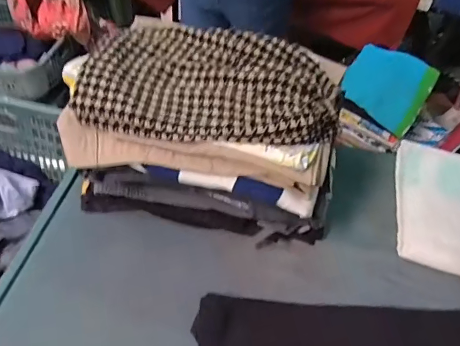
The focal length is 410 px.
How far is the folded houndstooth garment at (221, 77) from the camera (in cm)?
49.6
